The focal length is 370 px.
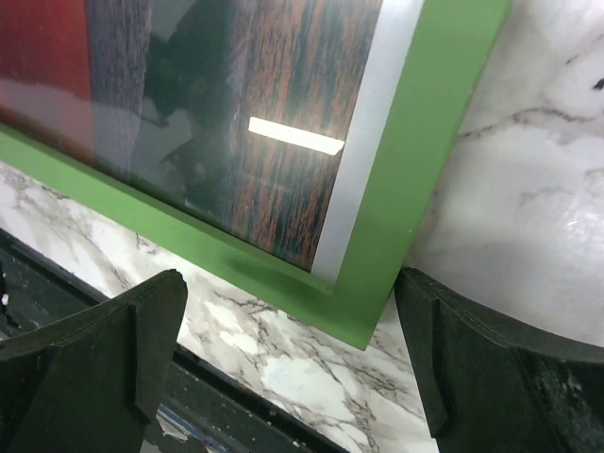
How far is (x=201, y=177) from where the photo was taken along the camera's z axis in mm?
177

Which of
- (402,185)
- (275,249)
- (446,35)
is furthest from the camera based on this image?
(275,249)

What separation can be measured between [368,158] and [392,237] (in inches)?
1.20

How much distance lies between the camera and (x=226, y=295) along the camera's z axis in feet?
0.682

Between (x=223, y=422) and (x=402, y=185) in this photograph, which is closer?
(x=402, y=185)

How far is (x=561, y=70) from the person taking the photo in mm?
104

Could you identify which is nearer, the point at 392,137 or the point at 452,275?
the point at 392,137

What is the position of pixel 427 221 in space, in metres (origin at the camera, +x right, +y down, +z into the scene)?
(0.046, -0.003, 0.139)

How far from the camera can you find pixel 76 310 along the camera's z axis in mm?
305

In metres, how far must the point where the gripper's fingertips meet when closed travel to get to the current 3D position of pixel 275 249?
0.026

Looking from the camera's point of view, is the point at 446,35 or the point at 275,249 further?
the point at 275,249

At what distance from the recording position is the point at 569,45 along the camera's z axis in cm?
10.1

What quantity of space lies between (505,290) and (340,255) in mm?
64

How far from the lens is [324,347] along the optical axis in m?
0.189

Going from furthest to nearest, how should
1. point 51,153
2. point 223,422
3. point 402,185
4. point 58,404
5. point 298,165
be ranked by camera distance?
1. point 223,422
2. point 51,153
3. point 298,165
4. point 402,185
5. point 58,404

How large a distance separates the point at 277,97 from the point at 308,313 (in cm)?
9.3

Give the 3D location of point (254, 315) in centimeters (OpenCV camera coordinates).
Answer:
(-2.8, 4.8, 20.3)

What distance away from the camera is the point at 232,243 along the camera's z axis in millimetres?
174

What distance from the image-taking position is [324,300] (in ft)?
0.523

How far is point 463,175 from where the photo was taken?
0.127 m

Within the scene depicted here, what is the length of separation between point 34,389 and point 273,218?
0.367 ft

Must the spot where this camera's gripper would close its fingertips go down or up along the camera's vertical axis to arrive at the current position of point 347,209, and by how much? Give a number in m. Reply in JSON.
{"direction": "up", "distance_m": 0.027}

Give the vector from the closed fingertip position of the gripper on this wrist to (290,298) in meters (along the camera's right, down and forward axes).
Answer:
(0.000, 0.012, 0.019)

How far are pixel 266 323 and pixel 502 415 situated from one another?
145 millimetres

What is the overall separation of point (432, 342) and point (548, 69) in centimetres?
8.5

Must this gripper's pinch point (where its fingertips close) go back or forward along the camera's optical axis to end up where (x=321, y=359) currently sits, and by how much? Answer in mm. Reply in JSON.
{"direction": "forward", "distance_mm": 44}

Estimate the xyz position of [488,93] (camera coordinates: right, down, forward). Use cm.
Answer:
(5.7, -4.2, 11.4)
